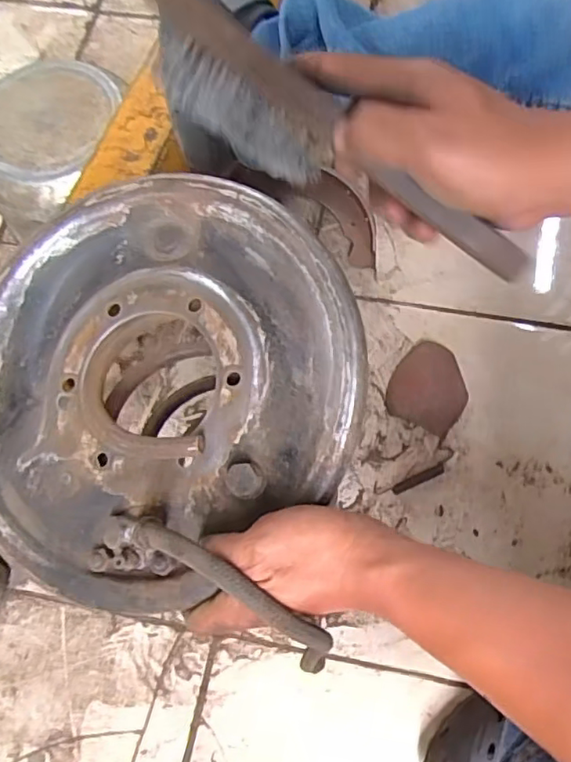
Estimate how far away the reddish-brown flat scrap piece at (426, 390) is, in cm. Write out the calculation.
Opposite edges: (445, 346), (407, 423)
True size: about 9.7 cm
Size in pixels = sqrt((445 - 407)^2 + (423 - 346)^2) = 86 px
Focal length: about 580 px
Depth = focal length * true size / size in pixels = 580 * 9.7 / 86 = 65.4 cm
